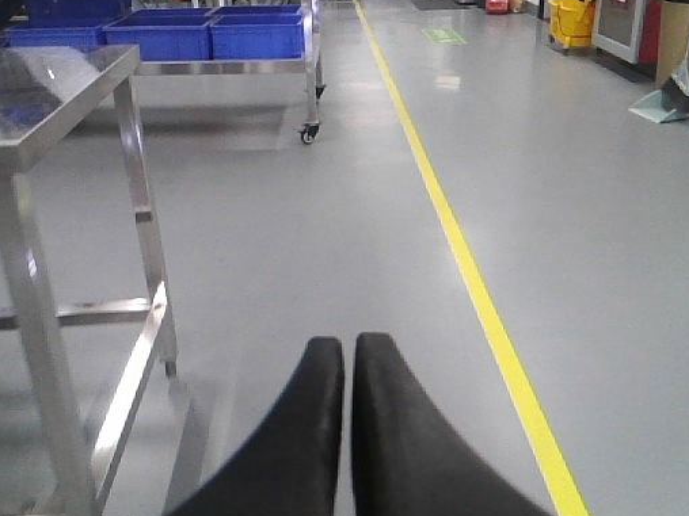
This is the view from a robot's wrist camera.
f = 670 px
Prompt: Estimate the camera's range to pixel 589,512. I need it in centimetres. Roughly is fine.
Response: 126 centimetres.

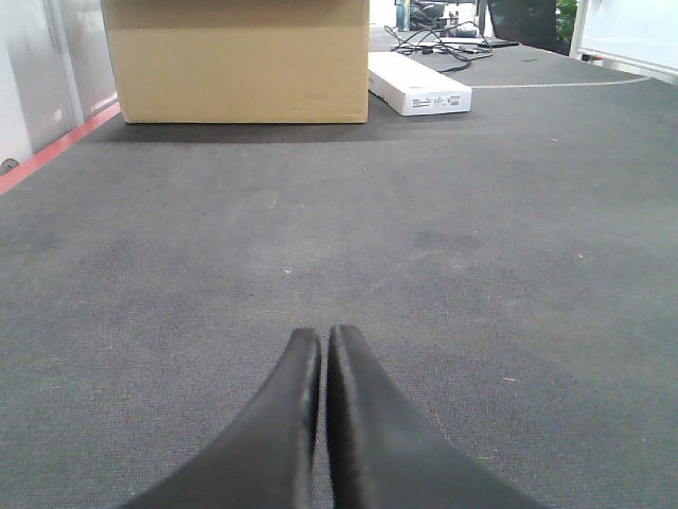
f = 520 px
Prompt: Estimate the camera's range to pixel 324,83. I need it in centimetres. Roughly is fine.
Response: 95 centimetres.

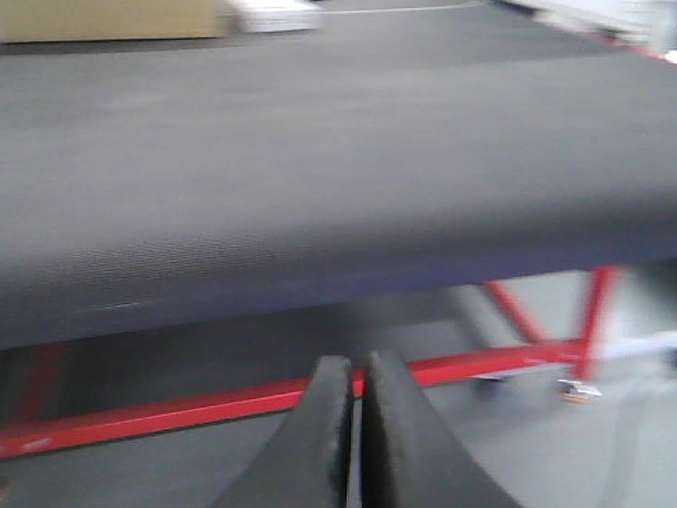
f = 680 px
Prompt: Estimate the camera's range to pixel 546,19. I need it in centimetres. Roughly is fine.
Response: 159 centimetres.

